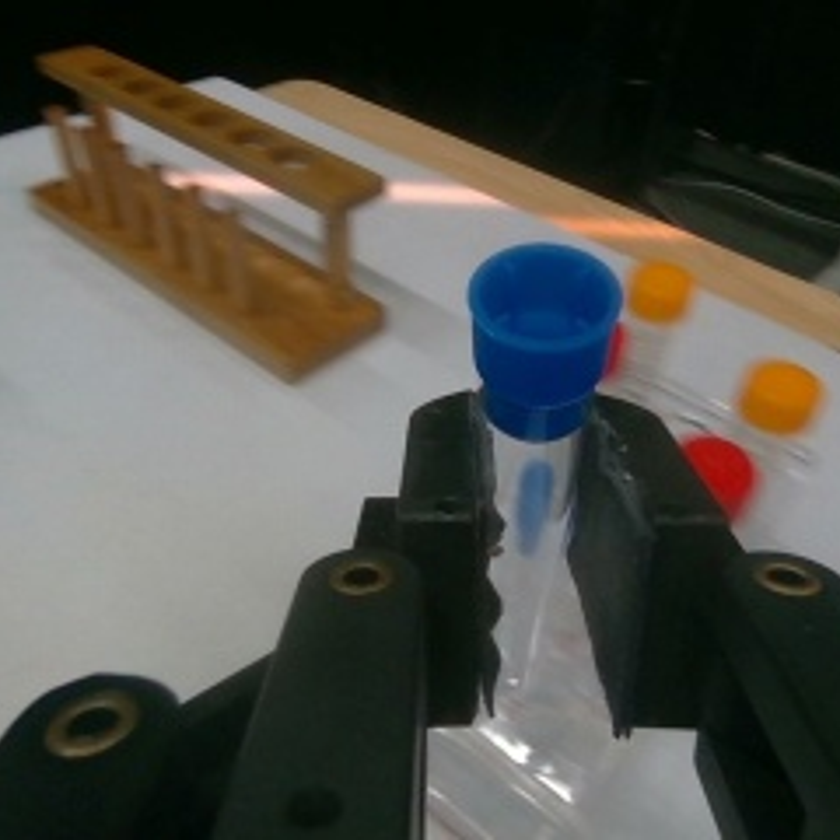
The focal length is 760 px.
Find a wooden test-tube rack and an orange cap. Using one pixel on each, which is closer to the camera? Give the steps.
Wooden test-tube rack: at (281, 306), depth ≈ 39.0 cm
Orange cap: at (782, 393), depth ≈ 19.8 cm
Compare the depths: 19.8 < 39.0
Closer: orange cap
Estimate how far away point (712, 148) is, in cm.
215.2
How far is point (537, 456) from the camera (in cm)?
8.4
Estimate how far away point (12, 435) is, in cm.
33.1
